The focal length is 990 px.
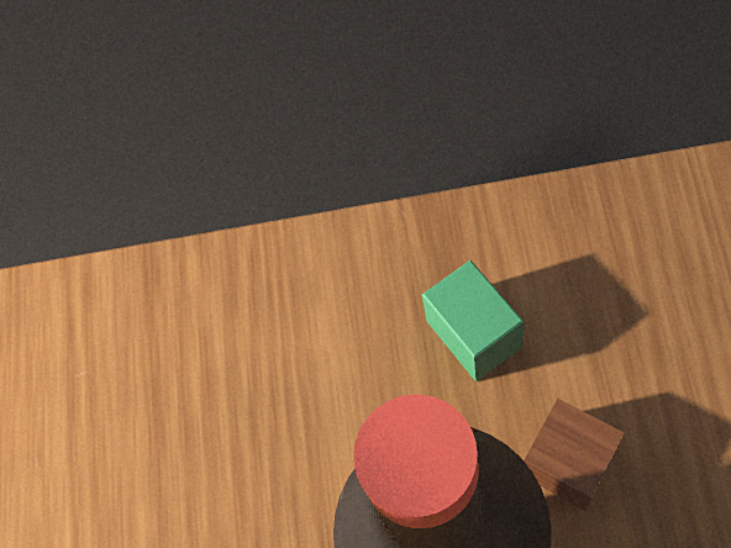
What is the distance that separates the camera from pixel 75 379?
587 millimetres

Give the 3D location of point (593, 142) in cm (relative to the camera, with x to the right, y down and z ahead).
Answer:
(31.4, -18.1, 135.7)

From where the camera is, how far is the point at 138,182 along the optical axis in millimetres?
1424

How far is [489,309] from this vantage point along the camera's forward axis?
1.722ft

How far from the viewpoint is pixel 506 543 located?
308 millimetres

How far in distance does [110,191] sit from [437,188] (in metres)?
0.468

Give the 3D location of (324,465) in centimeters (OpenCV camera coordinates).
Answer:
(-2.3, 10.6, 54.7)

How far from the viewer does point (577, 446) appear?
1.630 feet

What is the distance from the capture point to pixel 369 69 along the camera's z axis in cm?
145.1

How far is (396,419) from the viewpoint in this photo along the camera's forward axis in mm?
243

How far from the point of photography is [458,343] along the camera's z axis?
0.529 metres

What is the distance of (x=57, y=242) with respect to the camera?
1.401 metres

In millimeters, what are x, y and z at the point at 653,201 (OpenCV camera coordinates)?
(172, -43, 586)
